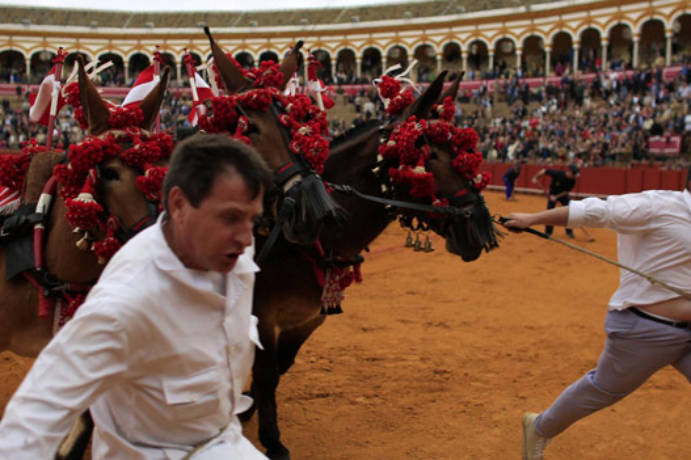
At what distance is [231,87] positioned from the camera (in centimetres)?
477

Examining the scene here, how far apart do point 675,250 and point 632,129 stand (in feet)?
96.4

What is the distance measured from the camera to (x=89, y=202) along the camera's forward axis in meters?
3.42

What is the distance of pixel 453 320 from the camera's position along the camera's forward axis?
870cm

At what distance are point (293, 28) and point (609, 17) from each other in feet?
81.9

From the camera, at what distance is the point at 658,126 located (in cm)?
2920

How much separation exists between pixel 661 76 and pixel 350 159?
35807 millimetres

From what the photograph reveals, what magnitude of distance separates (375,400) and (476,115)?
36.6 metres

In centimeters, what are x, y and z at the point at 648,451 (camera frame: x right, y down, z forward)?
(221, 161, 482)

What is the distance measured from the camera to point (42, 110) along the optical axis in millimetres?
4518

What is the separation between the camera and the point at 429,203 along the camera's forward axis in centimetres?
451

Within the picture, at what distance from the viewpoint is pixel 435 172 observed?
14.6ft

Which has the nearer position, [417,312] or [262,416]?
[262,416]

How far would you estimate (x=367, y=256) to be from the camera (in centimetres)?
1361

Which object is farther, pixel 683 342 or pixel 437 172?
pixel 437 172

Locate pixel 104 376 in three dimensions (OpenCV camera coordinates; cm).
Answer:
(-65, 40, 186)

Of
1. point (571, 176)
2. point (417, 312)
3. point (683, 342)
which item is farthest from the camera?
point (571, 176)

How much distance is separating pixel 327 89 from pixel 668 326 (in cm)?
370

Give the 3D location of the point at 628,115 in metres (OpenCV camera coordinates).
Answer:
(14.03, -5.65, 32.49)

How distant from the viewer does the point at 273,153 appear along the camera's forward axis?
14.2ft

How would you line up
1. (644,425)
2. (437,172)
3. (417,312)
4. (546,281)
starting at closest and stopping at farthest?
(437,172), (644,425), (417,312), (546,281)

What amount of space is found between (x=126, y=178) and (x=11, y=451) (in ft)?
6.90

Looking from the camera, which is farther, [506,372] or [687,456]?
[506,372]
